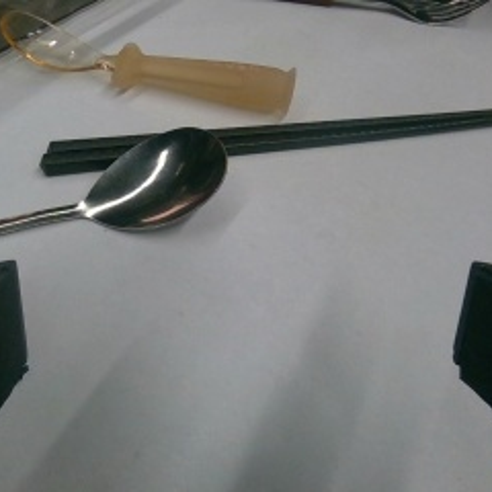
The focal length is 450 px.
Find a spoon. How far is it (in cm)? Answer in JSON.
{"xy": [244, 87], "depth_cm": 19.3}
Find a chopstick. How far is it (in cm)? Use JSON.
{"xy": [85, 154], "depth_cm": 16.7}
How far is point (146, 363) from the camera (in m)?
0.128
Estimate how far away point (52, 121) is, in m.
0.182
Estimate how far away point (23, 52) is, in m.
0.199
